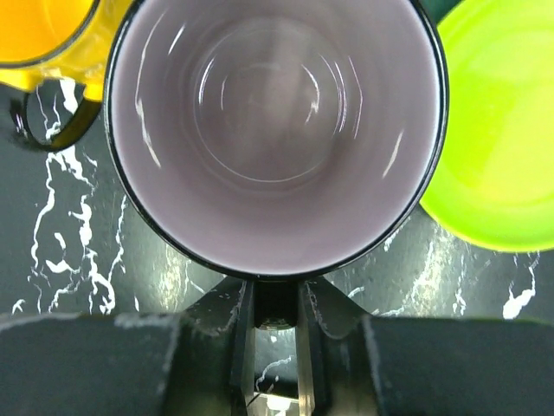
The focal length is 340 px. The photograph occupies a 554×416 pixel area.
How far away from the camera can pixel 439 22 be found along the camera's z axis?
7.48 inches

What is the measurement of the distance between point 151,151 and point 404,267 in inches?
7.32

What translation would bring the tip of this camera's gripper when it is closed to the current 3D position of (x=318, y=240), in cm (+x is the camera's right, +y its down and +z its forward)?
(1.3, -1.1, -5.0)

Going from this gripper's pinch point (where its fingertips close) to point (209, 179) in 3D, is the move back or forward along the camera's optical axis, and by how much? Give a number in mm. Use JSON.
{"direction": "back", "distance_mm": 33}

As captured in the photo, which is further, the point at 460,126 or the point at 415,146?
the point at 460,126

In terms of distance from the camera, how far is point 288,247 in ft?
0.329

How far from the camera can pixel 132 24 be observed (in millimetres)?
81

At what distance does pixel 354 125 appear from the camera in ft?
0.367

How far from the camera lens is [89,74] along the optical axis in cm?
15.5

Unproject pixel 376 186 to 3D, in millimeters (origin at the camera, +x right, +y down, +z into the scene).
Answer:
(28, -7, 99)

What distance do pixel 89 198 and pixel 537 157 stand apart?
0.926ft

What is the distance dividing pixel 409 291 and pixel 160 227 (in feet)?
0.627

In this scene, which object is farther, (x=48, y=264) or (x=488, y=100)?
(x=48, y=264)

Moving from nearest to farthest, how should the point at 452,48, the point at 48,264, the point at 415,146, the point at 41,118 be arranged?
the point at 415,146, the point at 452,48, the point at 41,118, the point at 48,264

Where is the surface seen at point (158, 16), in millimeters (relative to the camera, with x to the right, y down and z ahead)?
(-31, -49, 84)

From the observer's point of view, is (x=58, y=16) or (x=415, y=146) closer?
(x=415, y=146)

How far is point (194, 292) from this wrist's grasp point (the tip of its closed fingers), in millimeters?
114

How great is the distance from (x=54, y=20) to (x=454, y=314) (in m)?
0.314

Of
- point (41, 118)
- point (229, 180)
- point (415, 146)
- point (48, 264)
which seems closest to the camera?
point (415, 146)

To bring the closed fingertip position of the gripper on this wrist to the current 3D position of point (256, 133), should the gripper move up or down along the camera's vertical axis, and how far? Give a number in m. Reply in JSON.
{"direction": "up", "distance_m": 0.047}

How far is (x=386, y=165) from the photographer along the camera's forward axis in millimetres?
99

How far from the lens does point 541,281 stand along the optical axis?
225 millimetres

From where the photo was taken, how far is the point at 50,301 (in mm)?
247

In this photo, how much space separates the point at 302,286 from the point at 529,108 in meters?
0.183

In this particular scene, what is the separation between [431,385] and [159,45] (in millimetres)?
98

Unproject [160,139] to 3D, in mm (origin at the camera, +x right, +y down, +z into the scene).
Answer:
(-36, -22, 102)

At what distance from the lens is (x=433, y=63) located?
0.082m
